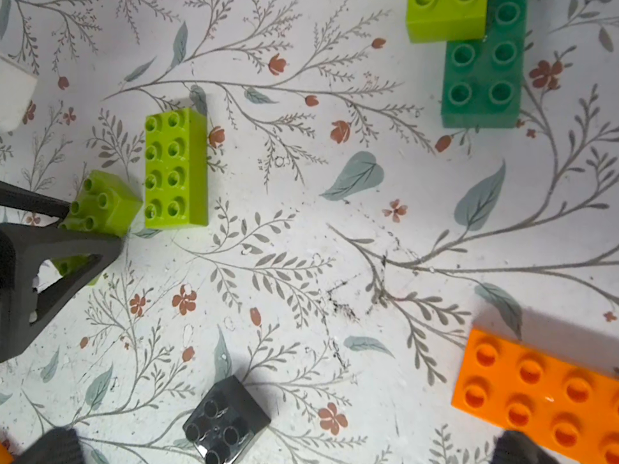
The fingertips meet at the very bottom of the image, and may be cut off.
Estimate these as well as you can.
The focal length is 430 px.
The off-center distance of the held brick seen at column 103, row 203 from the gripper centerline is 118 mm left.
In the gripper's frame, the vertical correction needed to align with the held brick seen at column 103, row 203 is 27 mm down.
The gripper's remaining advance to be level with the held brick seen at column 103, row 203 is 180 mm.
